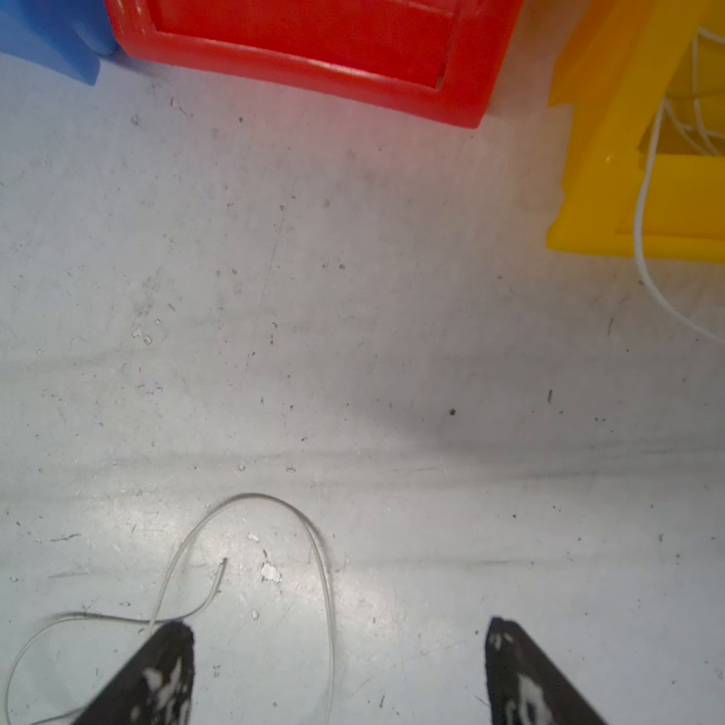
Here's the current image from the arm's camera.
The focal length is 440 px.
Give the lateral move that would center the gripper on the red bin at (411,56). (Unit: cm) Use signs: + is right.
=> 2.0
Suppose you drive the end effector forward by 17 cm. Would you still come up short of the red bin at (411,56)? Answer yes or no.
=> no
Give the lateral move that would center the gripper on the blue bin at (57,34). (Unit: cm) Count right as positive.
=> -8.6
For the blue bin at (57,34), give the up-or-down offset from the gripper's boresight in the wrist image. (Unit: cm) Count up as positive.
=> 11.9
